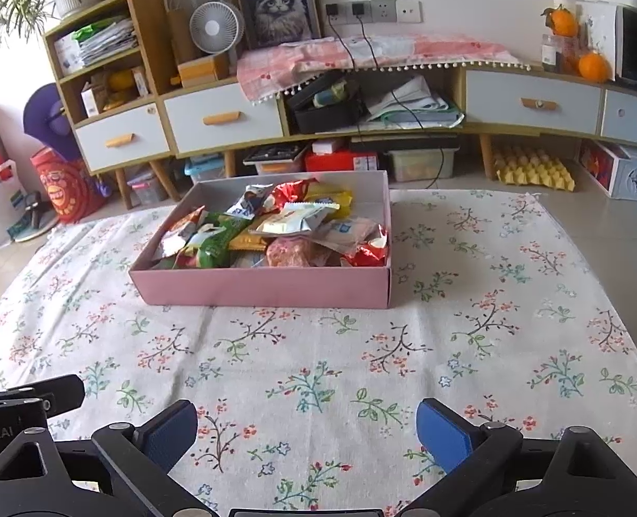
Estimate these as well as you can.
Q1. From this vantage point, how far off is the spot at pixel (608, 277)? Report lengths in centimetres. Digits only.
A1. 77.0

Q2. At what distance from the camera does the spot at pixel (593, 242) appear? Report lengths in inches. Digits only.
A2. 34.8

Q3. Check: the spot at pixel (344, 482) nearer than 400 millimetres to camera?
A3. Yes

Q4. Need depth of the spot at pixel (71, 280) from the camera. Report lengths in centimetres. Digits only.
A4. 44.7

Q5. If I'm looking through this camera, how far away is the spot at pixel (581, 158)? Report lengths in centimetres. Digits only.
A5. 123.9

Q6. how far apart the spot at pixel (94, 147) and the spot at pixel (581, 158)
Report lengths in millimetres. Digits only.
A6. 1817

